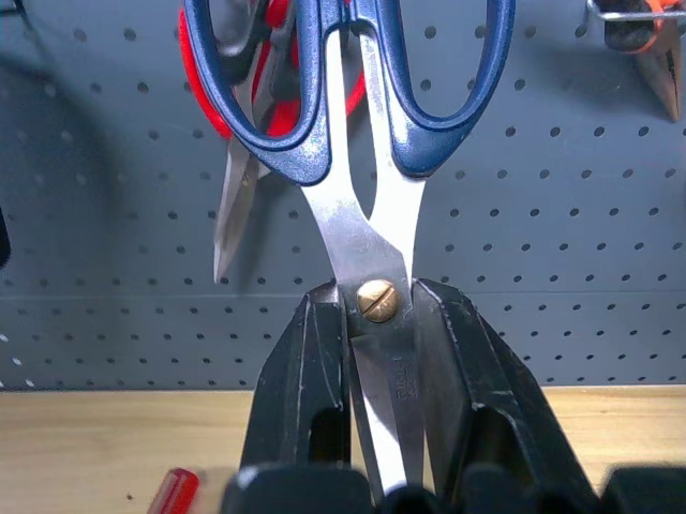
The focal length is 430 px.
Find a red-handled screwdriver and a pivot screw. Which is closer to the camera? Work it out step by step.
Red-handled screwdriver: at (173, 490), depth ≈ 25.5 cm
Pivot screw: at (376, 302), depth ≈ 9.8 cm
Comparison: 9.8 < 25.5
Closer to the camera: pivot screw
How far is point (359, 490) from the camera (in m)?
0.050
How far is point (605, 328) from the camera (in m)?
0.330
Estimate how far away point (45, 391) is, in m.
0.324
